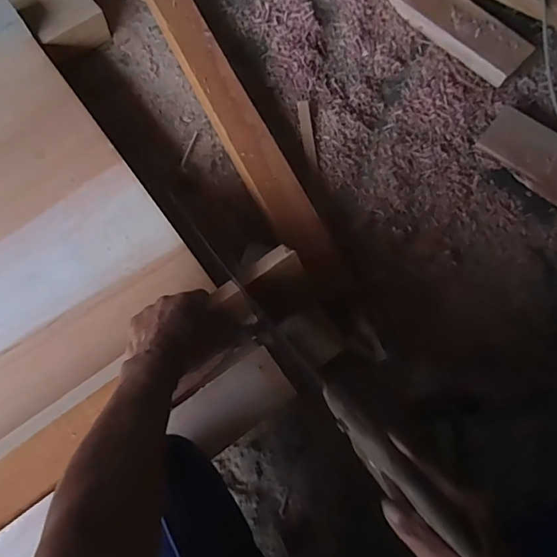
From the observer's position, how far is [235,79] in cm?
73.1

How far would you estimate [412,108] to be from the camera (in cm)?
78.5

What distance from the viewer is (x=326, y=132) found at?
756 millimetres

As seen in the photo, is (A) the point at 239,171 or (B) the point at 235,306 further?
(A) the point at 239,171

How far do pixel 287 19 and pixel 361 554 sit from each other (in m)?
0.80

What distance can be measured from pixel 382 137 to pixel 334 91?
0.11 metres

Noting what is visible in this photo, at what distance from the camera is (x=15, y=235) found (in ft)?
2.08

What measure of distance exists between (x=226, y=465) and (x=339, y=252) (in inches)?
12.80

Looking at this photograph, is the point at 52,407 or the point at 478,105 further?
the point at 478,105

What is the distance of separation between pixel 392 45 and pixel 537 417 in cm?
60.8

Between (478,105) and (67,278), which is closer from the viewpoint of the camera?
(67,278)

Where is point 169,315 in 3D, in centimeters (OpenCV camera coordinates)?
(-11.8, 3.8, 50.6)

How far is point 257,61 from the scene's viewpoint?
31.18 inches

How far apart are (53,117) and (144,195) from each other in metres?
0.19

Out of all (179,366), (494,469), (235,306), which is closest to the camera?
(179,366)

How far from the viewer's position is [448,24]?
795 millimetres

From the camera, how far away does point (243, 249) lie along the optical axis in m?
0.68

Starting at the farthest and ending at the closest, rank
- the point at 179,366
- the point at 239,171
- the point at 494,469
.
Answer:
the point at 239,171 → the point at 494,469 → the point at 179,366

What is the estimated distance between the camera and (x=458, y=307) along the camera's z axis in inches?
27.18

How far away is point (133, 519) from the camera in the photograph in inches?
12.05

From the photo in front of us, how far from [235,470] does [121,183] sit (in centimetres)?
41.6

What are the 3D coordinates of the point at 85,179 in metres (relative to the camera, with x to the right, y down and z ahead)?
(-0.271, -0.138, 0.656)

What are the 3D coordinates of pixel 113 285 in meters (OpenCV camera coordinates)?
(-0.220, 0.008, 0.627)
